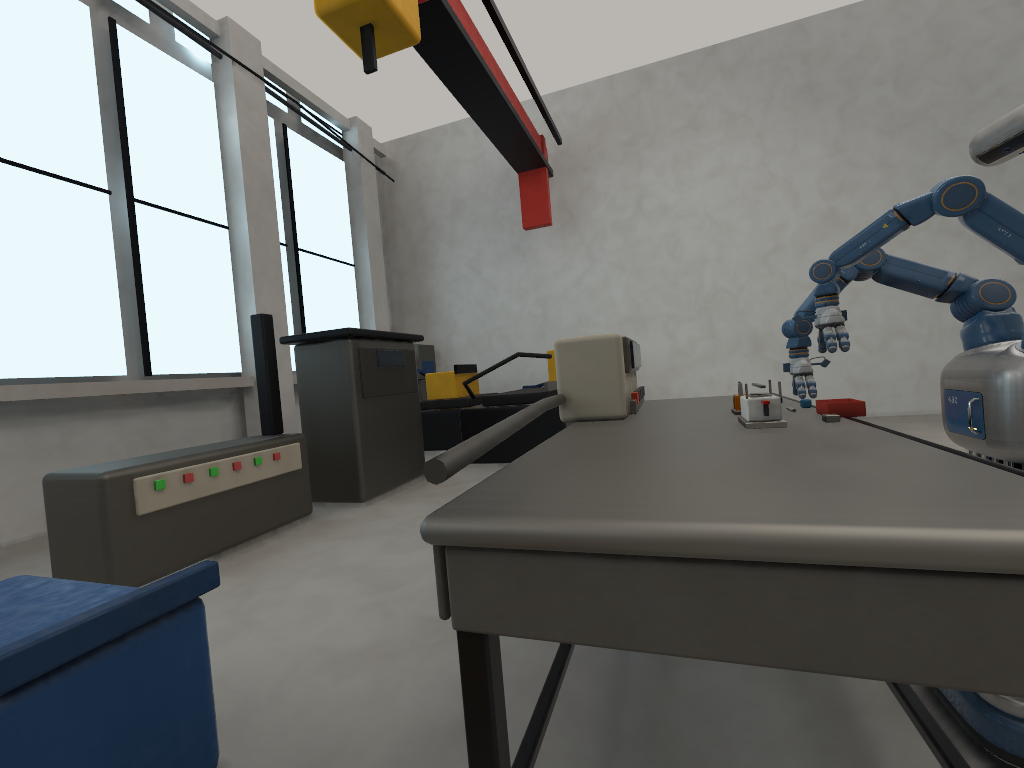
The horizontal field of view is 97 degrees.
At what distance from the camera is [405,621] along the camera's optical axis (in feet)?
7.004

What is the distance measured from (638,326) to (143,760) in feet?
25.660

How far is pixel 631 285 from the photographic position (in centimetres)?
803.7

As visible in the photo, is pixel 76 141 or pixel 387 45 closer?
pixel 387 45

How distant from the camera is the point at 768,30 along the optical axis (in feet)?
23.509

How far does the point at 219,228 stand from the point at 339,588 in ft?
17.641

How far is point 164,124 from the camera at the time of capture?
531.0cm

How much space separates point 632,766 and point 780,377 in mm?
7370

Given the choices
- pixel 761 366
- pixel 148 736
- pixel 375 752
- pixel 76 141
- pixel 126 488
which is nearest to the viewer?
pixel 148 736

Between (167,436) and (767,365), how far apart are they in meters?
8.466

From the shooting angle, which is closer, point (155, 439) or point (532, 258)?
point (155, 439)

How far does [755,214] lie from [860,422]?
701.1 centimetres

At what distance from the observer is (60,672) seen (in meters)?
1.031

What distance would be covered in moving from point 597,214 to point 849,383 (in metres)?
4.910

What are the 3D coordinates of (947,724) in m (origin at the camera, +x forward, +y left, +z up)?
(1.311, -1.256, -0.982)

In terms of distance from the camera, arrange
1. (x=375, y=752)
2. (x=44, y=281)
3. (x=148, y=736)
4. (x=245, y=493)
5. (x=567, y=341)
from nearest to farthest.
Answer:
1. (x=148, y=736)
2. (x=375, y=752)
3. (x=567, y=341)
4. (x=245, y=493)
5. (x=44, y=281)

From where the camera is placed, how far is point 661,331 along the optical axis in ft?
25.944

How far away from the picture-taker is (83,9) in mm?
4628

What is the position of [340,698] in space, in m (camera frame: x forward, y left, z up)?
(1.642, 0.619, -1.136)

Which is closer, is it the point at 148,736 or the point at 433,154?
the point at 148,736

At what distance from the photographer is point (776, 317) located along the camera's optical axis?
731.9cm

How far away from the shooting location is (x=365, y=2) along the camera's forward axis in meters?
3.166

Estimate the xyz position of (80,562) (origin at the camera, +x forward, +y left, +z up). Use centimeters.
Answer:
(271.5, 257.7, -106.6)
